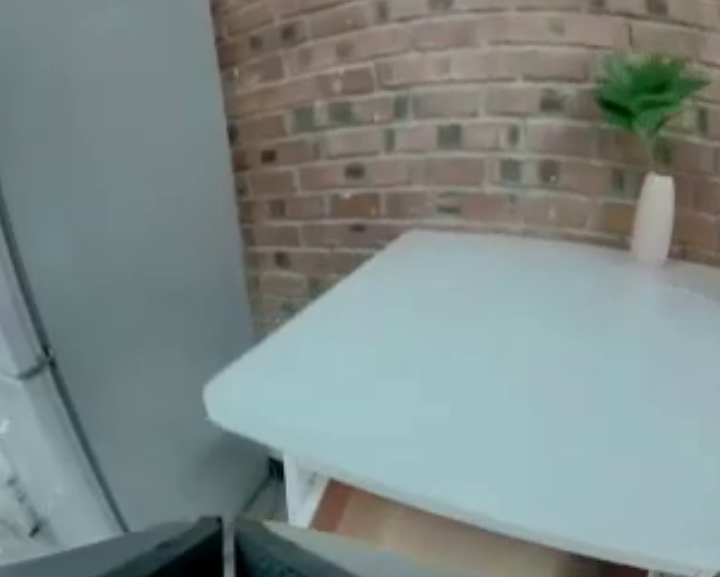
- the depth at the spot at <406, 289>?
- Close to 43.3cm.
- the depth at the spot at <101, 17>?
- Close to 39.6cm.
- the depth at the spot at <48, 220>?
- Close to 34.5cm.
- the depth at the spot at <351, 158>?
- Close to 73.8cm.
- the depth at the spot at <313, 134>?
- Close to 74.0cm.
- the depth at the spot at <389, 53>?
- Close to 65.5cm.
